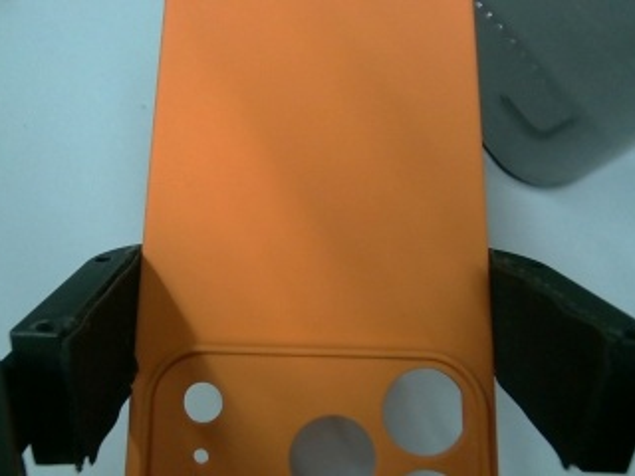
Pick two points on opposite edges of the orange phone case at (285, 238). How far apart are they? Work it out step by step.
Real span ≈ 6.5 cm
Edge pixels: (145, 238), (485, 238)
Span in pixels = 485 − 145 = 340 px
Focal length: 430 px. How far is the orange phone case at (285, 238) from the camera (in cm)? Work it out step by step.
Distance = focal length × real span / span in pixels = 430 × 6.5 / 340 = 8.2 cm
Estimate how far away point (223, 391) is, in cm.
7.6
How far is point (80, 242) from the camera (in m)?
0.16
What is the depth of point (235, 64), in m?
0.09
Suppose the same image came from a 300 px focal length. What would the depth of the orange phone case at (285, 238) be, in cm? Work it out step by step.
Distance = focal length × real span / span in pixels = 300 × 6.5 / 340 = 5.7 cm
